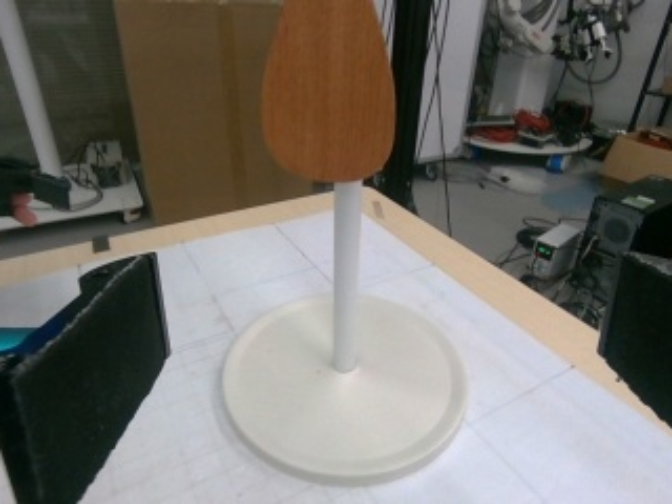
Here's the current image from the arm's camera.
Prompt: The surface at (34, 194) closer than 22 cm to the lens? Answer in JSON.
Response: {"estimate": false}

